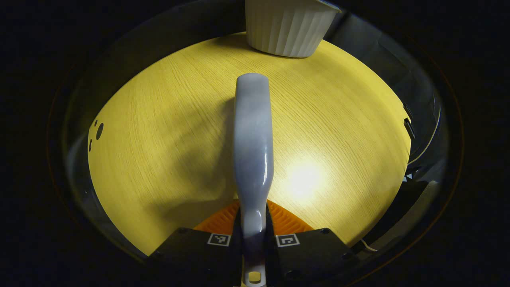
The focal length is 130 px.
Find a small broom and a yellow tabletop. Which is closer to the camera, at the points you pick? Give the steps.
Small broom: at (253, 139), depth ~ 9.2 cm
Yellow tabletop: at (159, 139), depth ~ 13.1 cm
Depths: 9.2 < 13.1
Closer: small broom
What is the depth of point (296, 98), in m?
0.165
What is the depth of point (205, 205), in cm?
11.7
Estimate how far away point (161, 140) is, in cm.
13.1
